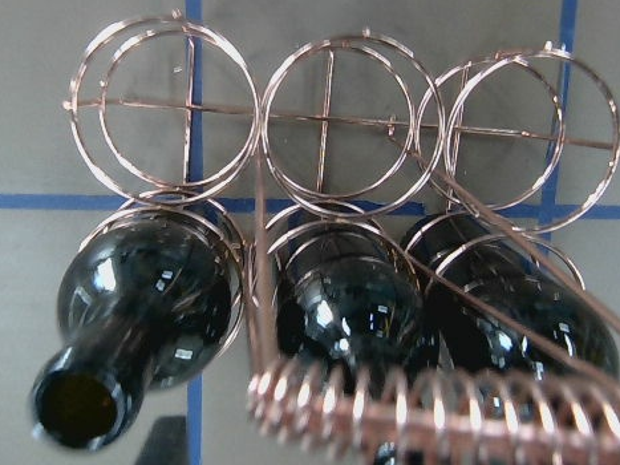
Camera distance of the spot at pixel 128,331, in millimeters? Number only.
184
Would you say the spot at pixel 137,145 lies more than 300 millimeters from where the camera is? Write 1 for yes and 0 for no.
1
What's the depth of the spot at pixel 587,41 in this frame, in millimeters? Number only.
395
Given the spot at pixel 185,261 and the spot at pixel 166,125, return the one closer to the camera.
spot at pixel 185,261
